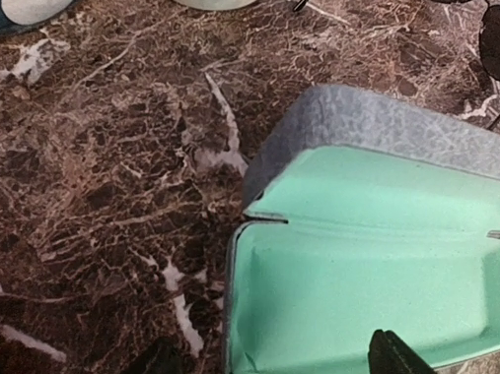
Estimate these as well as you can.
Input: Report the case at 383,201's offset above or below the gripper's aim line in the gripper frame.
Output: up by 2.5 centimetres
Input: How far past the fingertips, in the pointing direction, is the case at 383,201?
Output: 5.0 centimetres
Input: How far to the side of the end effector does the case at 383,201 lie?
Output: right by 4.2 centimetres
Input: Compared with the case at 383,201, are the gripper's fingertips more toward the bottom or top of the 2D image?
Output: bottom
